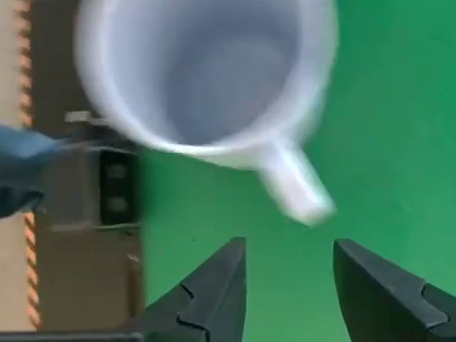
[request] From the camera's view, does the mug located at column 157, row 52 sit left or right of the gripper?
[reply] Left.
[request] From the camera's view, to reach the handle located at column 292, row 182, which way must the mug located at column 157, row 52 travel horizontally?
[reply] Right.
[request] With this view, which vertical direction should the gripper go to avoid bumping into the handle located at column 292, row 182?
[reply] Down.
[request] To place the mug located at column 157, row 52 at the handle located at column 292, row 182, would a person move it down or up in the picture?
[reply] Down.
